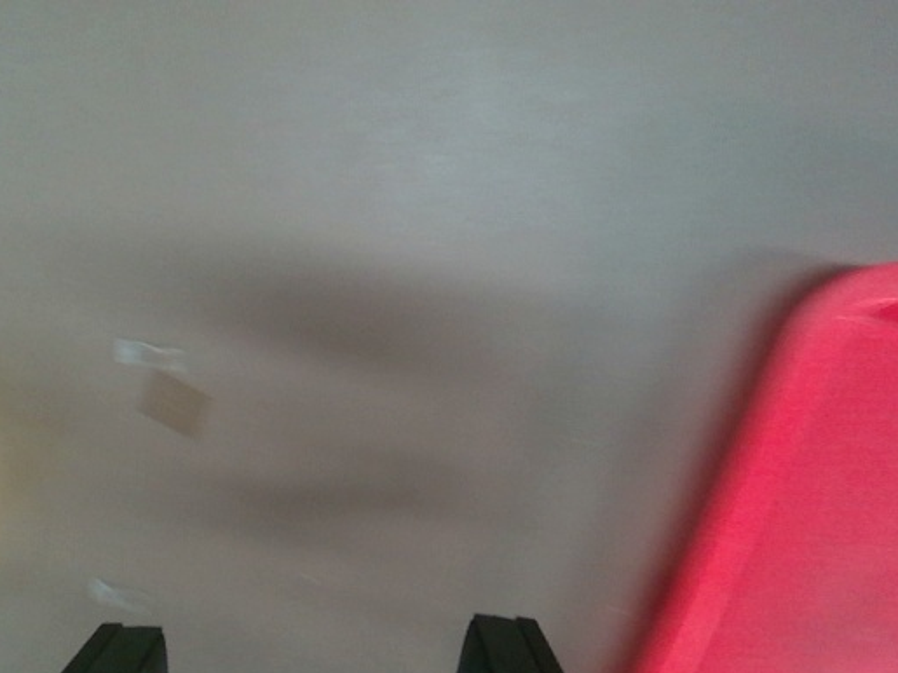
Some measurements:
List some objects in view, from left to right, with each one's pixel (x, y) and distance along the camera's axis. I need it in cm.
1. clear tape piece: [105, 593], 35.2 cm
2. clear tape piece: [126, 351], 31.3 cm
3. small brown tape piece: [166, 398], 31.8 cm

